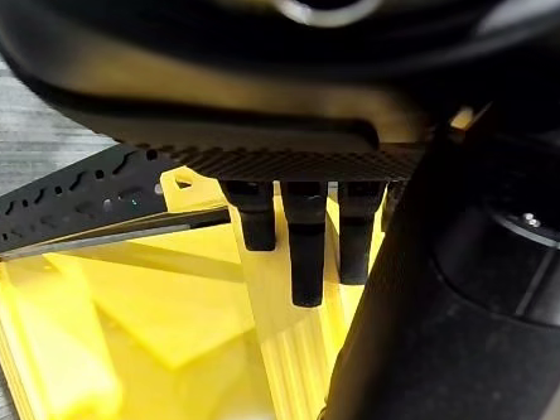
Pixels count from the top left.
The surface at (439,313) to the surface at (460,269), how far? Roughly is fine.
9 mm
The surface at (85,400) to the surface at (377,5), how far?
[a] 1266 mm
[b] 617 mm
b
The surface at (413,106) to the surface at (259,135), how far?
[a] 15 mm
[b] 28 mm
b
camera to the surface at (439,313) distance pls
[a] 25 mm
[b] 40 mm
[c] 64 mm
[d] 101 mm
c
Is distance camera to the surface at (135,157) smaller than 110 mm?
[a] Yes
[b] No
b
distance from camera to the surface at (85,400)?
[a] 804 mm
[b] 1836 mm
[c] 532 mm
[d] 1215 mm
c
